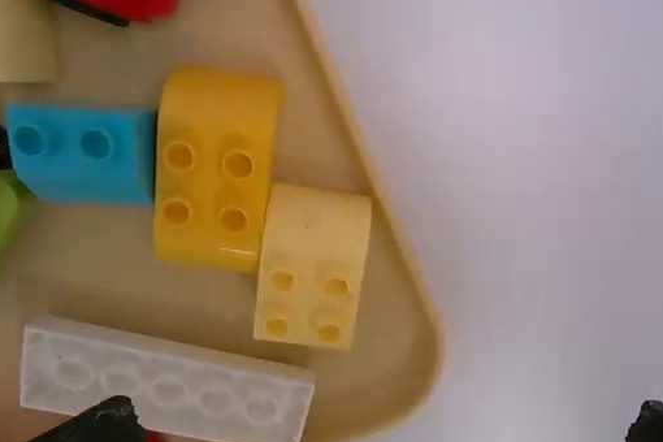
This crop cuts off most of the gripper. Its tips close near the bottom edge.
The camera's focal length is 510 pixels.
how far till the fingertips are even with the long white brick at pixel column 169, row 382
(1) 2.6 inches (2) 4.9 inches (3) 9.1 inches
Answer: 1
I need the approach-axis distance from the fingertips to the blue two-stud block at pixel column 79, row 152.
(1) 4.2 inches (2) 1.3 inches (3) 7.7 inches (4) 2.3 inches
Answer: 4
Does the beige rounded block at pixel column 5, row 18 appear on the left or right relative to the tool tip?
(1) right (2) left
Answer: 2
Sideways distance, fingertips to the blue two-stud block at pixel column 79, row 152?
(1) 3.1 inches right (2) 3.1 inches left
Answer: 2
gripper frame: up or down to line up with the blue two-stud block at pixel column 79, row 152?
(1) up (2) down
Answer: 1
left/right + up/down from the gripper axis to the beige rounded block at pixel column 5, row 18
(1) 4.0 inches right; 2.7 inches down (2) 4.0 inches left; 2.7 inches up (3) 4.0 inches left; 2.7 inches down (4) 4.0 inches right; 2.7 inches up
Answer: 2
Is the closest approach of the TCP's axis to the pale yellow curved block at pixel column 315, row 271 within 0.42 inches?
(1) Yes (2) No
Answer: 2
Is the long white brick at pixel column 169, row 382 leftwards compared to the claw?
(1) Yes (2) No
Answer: 1
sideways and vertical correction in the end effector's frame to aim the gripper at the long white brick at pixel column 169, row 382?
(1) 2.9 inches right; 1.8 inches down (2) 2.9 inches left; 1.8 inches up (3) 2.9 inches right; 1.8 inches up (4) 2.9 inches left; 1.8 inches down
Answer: 4
